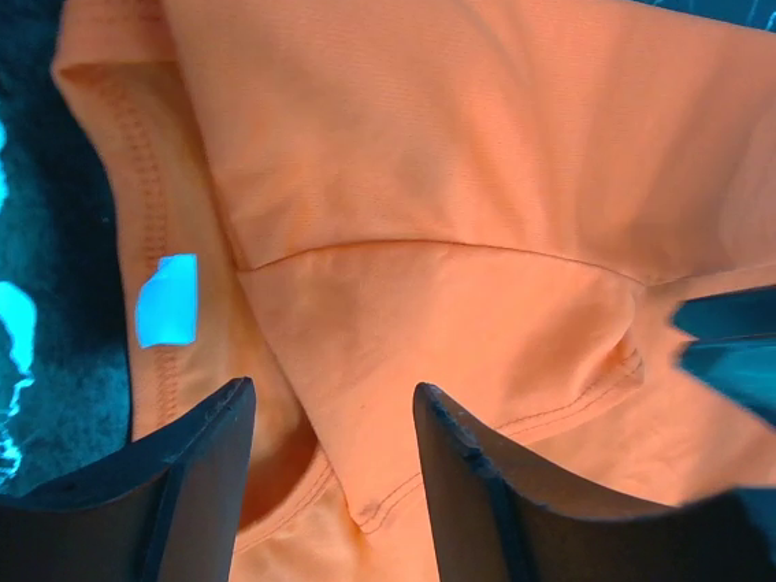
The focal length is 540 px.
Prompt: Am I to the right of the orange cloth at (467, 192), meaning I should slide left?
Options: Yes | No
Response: No

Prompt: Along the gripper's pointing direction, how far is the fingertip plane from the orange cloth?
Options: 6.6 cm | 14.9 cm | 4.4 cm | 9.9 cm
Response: 6.6 cm

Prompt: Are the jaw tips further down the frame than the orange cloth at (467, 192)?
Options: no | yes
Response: yes

